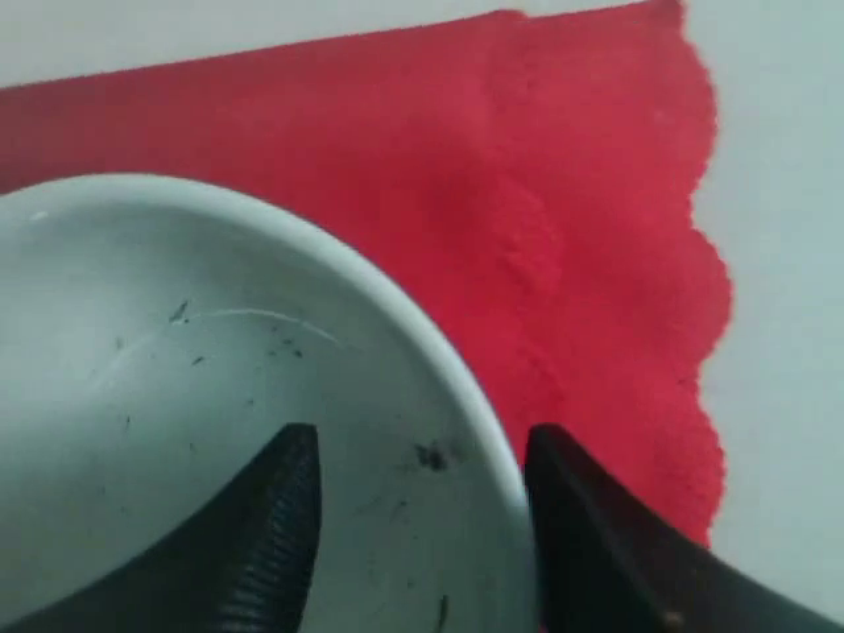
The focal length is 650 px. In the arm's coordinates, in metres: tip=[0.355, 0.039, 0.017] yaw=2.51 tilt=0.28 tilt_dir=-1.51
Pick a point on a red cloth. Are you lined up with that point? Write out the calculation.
Red cloth: pixel (511, 158)
Going straight down, the gripper lands at: (439, 441)
Offset right in the image ~ 0.013 m
Offset up in the image ~ 0.059 m
Image right, in the arm's axes = (cos(yaw), sin(yaw)) = (cos(2.51), sin(2.51)) = (-0.807, 0.590)
Image up, in the arm's axes = (-sin(yaw), cos(yaw)) = (-0.590, -0.807)
Move = offset right * image right + offset up * image up = 0.013 * (-0.807, 0.590) + 0.059 * (-0.590, -0.807) = (-0.045, -0.040) m
Target = tip + move = (0.355, 0.039) + (-0.045, -0.040) = (0.310, -0.001) m
Distance to move = sqrt((-0.045)**2 + (-0.040)**2) = 0.060 m
Lined up (within 0.02 m)? 0.060 >= 0.02, so no
